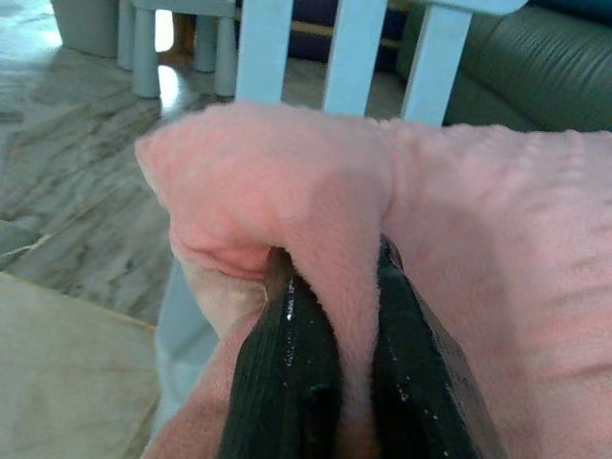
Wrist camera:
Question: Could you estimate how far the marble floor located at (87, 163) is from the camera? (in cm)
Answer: 85.7 cm

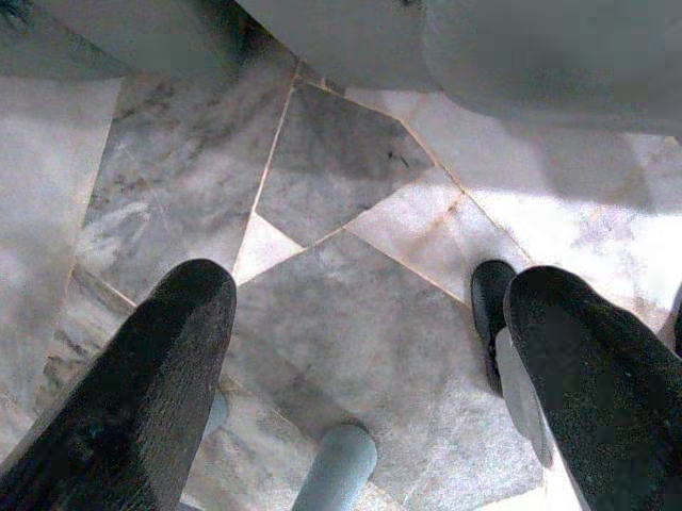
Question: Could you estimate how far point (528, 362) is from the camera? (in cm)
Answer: 9.7 cm

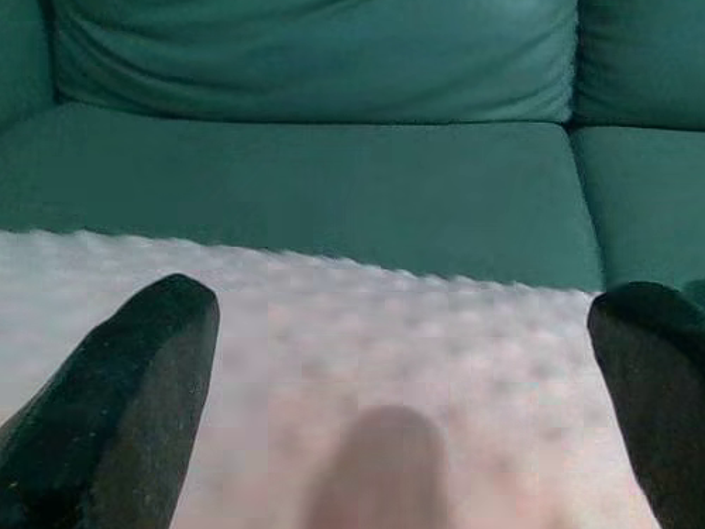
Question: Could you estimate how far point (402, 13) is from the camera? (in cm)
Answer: 47.7 cm

